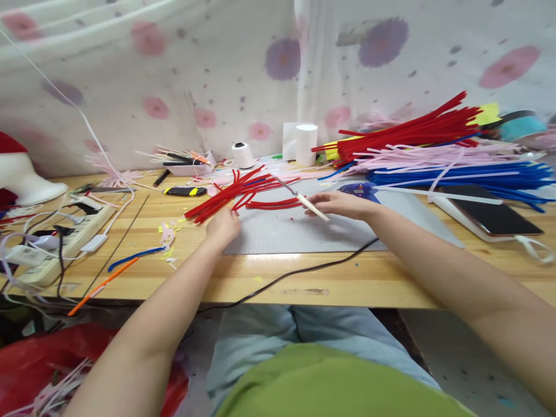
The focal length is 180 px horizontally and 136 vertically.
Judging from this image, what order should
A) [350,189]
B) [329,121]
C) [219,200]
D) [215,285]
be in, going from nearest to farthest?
[215,285] < [350,189] < [219,200] < [329,121]

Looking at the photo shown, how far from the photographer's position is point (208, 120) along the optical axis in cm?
55.0

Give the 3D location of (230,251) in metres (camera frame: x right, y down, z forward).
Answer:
(-0.105, 0.122, 0.387)

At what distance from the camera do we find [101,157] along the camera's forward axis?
1.827 ft

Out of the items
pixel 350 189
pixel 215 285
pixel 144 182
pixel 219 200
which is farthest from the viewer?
pixel 144 182

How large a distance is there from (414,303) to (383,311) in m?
0.25

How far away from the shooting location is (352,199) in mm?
337

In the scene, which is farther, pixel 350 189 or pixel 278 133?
pixel 278 133

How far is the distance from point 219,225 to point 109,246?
33.2 centimetres

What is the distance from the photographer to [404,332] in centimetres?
46.7

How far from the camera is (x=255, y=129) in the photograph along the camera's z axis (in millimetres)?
583

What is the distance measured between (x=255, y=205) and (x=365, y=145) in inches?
14.16

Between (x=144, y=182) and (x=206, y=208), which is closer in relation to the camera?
(x=206, y=208)

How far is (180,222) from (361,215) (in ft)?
1.38

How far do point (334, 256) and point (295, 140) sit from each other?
466 mm

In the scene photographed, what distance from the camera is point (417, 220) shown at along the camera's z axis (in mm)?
427

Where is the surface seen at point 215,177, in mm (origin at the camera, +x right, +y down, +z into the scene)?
(-213, -140, 600)

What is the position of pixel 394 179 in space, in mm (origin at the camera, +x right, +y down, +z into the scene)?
(283, -97, 484)

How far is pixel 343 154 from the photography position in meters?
0.53

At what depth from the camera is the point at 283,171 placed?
1.968ft

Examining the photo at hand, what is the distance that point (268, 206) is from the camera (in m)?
0.48

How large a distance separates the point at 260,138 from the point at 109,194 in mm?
586

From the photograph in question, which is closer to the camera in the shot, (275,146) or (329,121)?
(329,121)
